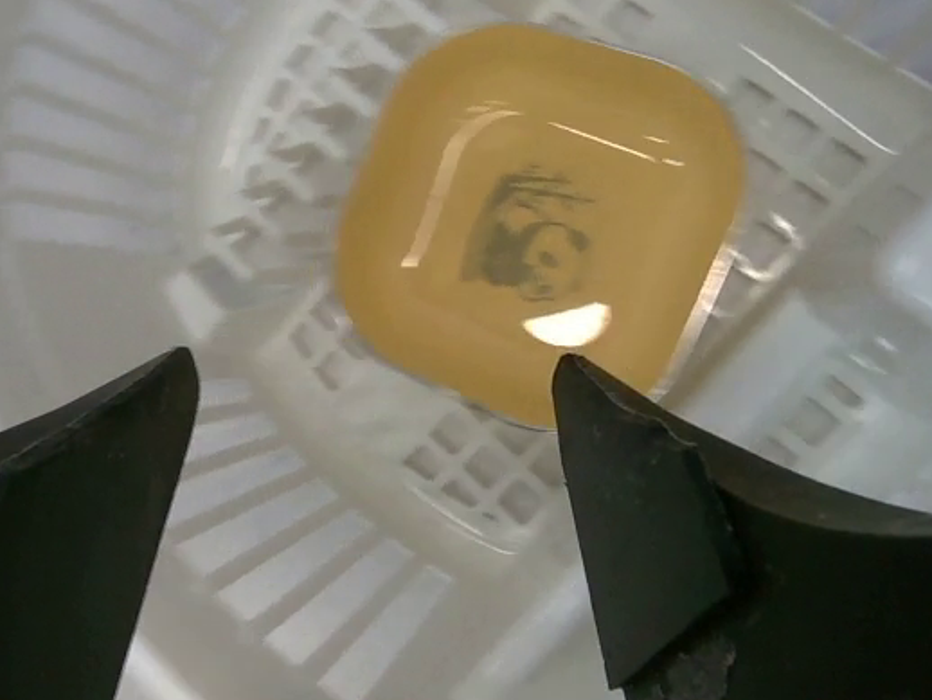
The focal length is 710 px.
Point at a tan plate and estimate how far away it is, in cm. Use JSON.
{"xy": [544, 198], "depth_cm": 29.8}
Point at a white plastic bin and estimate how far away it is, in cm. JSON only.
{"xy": [164, 36], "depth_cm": 33.9}
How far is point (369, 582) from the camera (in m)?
0.280
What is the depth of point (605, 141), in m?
0.280
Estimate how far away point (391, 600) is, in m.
0.276
